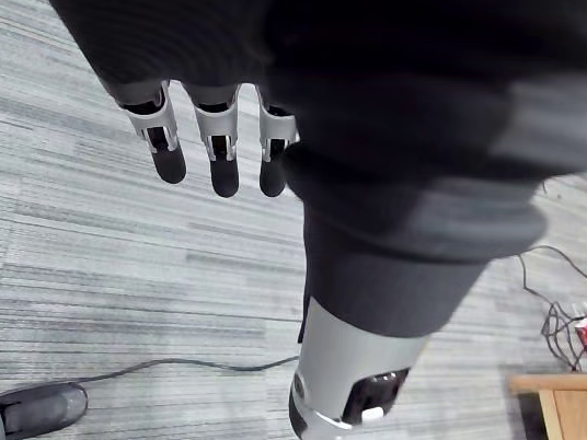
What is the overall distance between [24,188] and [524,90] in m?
0.721

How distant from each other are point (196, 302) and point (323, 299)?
592 millimetres

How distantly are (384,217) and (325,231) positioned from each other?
15 millimetres

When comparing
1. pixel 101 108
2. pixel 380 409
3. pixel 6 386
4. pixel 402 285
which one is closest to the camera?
pixel 402 285

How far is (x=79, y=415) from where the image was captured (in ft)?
1.633

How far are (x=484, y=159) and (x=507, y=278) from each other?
1.324 meters

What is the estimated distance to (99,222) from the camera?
1.963 ft

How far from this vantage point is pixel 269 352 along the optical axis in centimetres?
66.2

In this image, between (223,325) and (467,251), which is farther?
(223,325)

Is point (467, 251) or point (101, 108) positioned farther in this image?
point (101, 108)

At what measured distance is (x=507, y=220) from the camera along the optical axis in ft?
0.219

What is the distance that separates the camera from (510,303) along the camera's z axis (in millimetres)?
1116

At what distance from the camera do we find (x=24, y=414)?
457 millimetres

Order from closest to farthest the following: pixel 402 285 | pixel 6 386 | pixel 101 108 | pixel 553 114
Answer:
pixel 553 114
pixel 402 285
pixel 6 386
pixel 101 108

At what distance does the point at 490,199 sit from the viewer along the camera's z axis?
0.062 m

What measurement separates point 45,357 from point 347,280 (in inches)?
24.79

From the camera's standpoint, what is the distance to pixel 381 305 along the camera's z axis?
0.261ft

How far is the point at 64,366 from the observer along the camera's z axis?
1.693 feet

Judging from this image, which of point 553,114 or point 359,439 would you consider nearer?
point 553,114

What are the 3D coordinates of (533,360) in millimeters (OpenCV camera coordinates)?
(781, 459, 1078)

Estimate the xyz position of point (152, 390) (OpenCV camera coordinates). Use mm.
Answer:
(-244, 295, 556)

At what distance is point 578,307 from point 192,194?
1551mm

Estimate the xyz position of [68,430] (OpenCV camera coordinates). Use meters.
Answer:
(-0.352, 0.330, 0.496)
